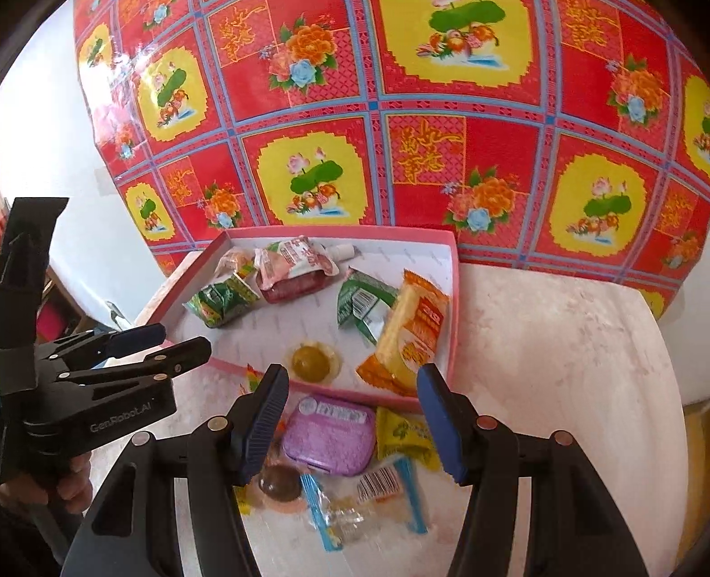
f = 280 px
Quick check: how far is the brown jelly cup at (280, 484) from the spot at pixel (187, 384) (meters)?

About 0.130 m.

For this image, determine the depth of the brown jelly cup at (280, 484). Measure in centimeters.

About 13.0 cm.

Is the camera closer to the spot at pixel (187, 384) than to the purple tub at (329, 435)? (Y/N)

N.

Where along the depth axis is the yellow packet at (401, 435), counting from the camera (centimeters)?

About 14.1 cm.

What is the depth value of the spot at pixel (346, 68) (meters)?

About 0.169 m.

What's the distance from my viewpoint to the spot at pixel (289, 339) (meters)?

About 0.224 m.

